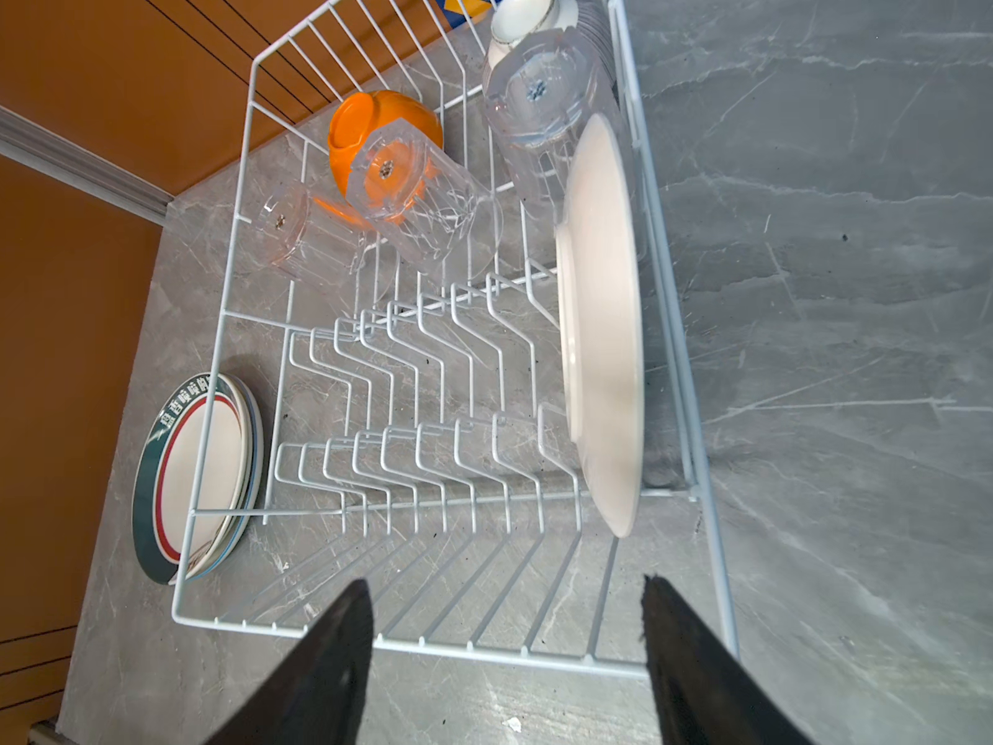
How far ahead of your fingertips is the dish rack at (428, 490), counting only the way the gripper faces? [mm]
198 millimetres

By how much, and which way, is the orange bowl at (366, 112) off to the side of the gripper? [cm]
Left 11.5 centimetres

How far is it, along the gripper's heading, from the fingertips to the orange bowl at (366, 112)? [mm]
347 millimetres

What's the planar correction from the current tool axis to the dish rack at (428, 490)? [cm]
Left 6.1 centimetres; down 15.3 centimetres

